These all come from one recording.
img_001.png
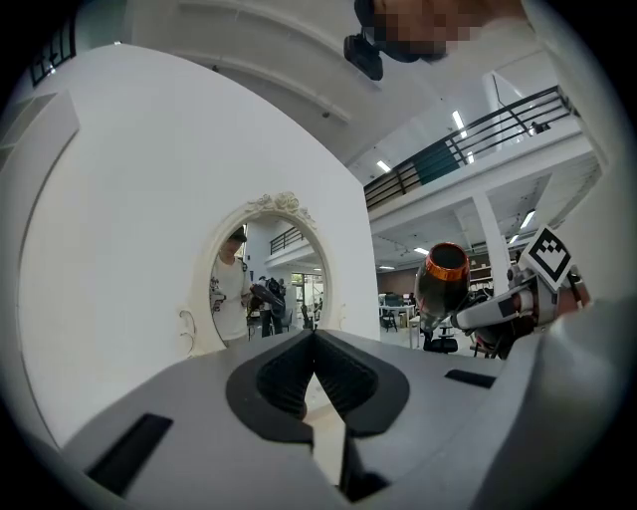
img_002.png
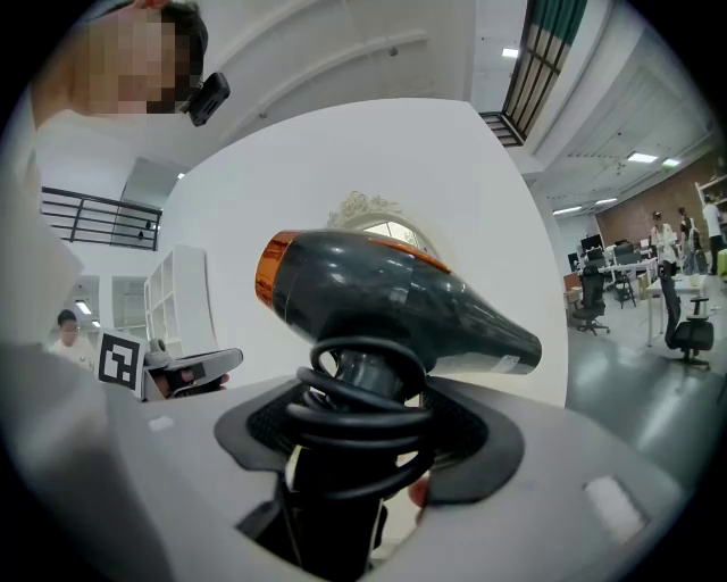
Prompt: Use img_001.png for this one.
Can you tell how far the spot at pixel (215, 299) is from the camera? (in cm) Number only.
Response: 38.2

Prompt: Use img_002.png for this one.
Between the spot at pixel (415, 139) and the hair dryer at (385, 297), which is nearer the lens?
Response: hair dryer at (385, 297)

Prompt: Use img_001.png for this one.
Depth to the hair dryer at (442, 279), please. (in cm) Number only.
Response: 15.9

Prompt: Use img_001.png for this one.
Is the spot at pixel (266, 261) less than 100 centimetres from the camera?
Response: yes

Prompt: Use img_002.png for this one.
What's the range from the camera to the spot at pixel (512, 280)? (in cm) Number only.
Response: 47.0

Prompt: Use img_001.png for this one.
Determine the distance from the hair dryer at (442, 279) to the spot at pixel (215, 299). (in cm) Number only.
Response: 52.0

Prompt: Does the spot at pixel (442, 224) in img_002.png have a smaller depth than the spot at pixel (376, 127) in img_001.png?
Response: yes

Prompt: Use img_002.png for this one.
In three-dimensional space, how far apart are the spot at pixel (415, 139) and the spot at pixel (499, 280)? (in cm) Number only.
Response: 64.4

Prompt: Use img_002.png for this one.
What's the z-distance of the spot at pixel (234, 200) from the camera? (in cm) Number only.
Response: 89.9

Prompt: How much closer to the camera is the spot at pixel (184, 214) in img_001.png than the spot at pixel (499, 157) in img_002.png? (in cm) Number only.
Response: 13.0

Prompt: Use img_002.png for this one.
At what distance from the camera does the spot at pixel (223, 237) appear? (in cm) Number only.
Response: 93.7

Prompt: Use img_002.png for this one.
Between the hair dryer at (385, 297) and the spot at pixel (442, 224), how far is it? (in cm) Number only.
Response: 55.6

